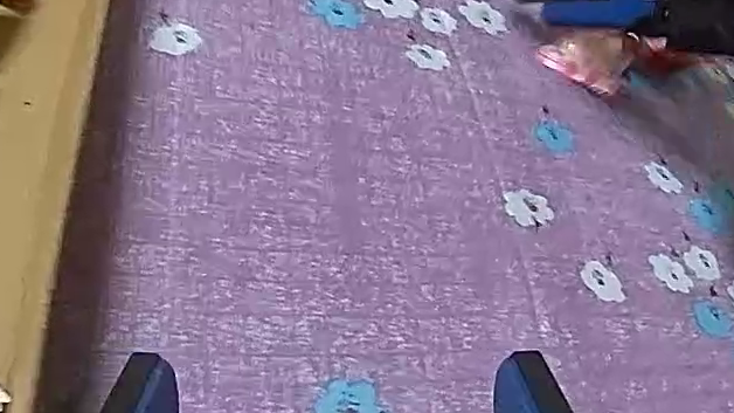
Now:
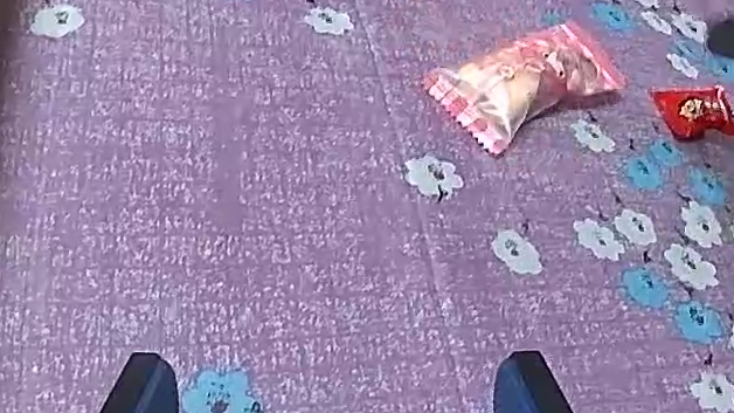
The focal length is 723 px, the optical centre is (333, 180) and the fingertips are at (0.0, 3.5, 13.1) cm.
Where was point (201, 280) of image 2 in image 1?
[329, 295]
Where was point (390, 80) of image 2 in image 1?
[487, 116]
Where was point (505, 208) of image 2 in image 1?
[591, 241]
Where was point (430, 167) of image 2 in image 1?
[525, 200]
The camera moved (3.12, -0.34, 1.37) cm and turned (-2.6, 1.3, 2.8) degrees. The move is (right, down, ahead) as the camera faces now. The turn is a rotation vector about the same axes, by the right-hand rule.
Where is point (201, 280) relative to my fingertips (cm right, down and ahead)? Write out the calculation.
Same point in image 1: (329, 295)
Lens distortion: small
Without the rotation = (329, 295) rotated by (2.6, -1.3, -2.8) degrees = (317, 262)
Parallax in x = 317 − 201 = 116 px
Pixels from centre = 317 − 333 = -16 px
Depth = (focal length × move right − pixels from centre × move ahead) / parallax = (723 × 3.12 − (-16) × 1.37) / 116 = (2255.76 − (-21.92)) / 116 = 2277.68 / 116 = 19.6 cm
Right of the camera = (x − centre x) × depth / focal length = (201 − 333) × 19.6 / 723 = -3.6 cm
Down from the camera = (y − centre y) × depth / focal length = (280 − 180) × 19.6 / 723 = 2.7 cm
Offset = (right, down, depth) − fingertips = (-3.6, 2.7, 19.6) − (0.0, 3.5, 13.1) = (-3.6, -0.8, 6.5) cm
Is that point where the fingertips would close? no
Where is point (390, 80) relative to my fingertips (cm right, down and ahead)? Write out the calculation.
Same point in image 1: (487, 116)
Lens distortion: small
Without the rotation = (487, 116) rotated by (2.6, -1.3, -2.8) degrees = (467, 76)
Parallax in x = 467 − 390 = 77 px
Pixels from centre = 467 − 333 = 134 px
Depth = (focal length × move right − pixels from centre × move ahead) / parallax = (723 × 3.12 − 134 × 1.37) / 77 = (2255.76 − 183.58) / 77 = 2072.18 / 77 = 26.9 cm
Right of the camera = (x − centre x) × depth / focal length = (390 − 333) × 26.9 / 723 = 2.1 cm
Down from the camera = (y − centre y) × depth / focal length = (80 − 180) × 26.9 / 723 = -3.7 cm
Offset = (right, down, depth) − fingertips = (2.1, -3.7, 26.9) − (0.0, 3.5, 13.1) = (2.1, -7.2, 13.8) cm
Is that point where the fingertips would close? no
